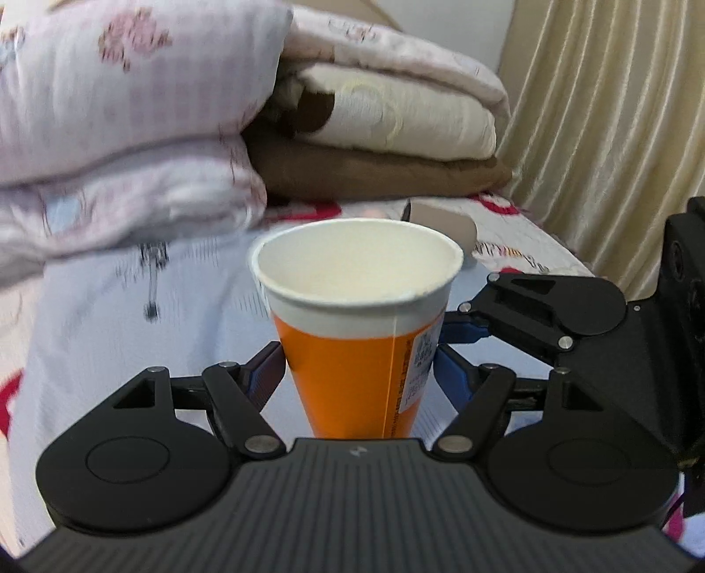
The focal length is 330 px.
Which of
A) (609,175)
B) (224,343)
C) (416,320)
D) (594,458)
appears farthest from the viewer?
(609,175)

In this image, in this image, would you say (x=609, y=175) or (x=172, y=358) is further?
(x=609, y=175)

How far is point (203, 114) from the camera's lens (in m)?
0.323

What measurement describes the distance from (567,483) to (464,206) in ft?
2.414

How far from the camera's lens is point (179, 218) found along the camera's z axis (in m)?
0.360

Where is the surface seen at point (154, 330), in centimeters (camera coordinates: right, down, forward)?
(-19.3, 5.7, 26.9)

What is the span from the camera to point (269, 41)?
0.308 meters

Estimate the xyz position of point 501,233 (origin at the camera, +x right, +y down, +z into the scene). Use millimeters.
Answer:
(321, -83, 677)

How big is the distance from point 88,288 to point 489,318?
0.384 m

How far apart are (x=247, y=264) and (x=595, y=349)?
14.01 inches

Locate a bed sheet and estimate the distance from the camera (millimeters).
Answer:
[110,318], 262 millimeters

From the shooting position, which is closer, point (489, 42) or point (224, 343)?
point (224, 343)

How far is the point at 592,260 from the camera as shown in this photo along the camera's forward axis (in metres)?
0.836

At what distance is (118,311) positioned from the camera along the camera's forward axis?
0.889 feet

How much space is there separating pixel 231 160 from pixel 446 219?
0.298 metres

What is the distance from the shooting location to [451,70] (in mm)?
562

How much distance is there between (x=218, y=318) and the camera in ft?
0.990

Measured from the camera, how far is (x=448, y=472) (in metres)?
0.051

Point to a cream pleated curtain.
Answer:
(617, 110)
